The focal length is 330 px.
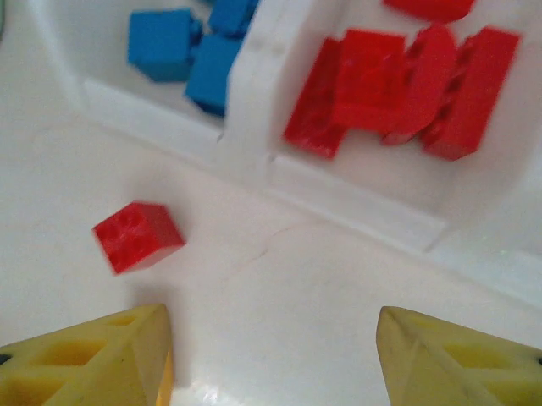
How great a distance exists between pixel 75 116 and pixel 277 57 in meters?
0.18

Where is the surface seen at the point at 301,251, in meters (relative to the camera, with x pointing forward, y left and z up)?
(0.210, -0.020, -0.031)

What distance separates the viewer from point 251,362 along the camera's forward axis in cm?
21.1

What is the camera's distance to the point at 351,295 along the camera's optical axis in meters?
0.20

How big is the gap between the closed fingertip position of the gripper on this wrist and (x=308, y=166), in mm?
92

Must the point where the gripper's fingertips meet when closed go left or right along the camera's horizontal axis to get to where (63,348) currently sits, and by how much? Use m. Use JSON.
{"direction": "left", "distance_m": 0.046}

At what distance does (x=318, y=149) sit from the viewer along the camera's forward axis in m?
0.19

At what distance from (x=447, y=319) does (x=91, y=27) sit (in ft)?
0.87

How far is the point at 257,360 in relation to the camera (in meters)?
0.21

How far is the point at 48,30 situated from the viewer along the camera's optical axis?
0.17 meters

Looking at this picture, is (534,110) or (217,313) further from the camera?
(217,313)

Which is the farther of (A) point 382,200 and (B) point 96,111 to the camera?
(B) point 96,111

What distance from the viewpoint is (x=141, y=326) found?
77 mm

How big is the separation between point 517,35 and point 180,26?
18.0 cm

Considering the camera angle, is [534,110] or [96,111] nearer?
[534,110]

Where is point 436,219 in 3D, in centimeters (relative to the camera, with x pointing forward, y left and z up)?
(15.8, -8.0, -0.8)

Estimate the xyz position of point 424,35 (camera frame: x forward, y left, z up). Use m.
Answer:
(0.172, -0.081, 0.088)

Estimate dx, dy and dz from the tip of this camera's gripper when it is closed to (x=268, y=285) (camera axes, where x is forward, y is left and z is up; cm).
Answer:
(11.8, 0.2, -1.9)

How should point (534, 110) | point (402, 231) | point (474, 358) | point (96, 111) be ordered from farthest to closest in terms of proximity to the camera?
point (96, 111)
point (402, 231)
point (534, 110)
point (474, 358)

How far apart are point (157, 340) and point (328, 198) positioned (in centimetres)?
11.1

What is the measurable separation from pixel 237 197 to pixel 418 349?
0.16 metres

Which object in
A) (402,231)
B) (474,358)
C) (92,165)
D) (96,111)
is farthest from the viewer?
(92,165)

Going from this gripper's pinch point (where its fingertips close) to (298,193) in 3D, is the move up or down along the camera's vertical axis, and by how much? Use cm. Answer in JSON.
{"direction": "up", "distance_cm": 3.9}

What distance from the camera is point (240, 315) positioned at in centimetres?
21.4

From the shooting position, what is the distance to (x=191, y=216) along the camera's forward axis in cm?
22.2

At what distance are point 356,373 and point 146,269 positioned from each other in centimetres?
15.1

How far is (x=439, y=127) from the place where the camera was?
0.17 meters
